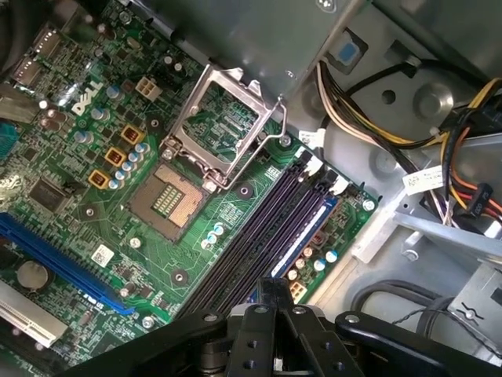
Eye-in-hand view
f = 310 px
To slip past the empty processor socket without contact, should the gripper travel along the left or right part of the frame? Right
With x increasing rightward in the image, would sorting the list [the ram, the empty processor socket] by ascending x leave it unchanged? No
